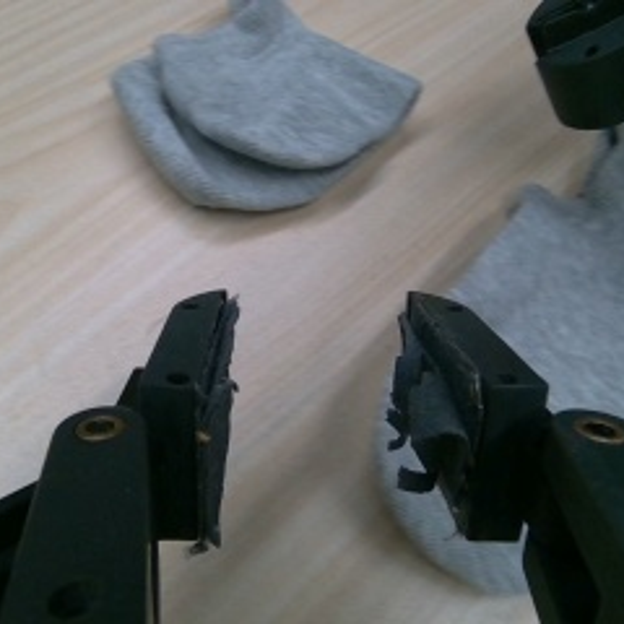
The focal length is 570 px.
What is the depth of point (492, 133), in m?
0.195
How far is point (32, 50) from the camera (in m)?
0.199
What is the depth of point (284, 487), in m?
0.135
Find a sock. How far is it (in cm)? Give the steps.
Pixel: (284, 97)
Opposite edges: (188, 36), (369, 143)
Span in pixels = √((369 − 188)² + (143 − 36)²) = 210 px
Physical span ≈ 6.7 cm
Distance = focal length × physical span / span in pixels = 570 × 6.7 / 210 = 18.2 cm
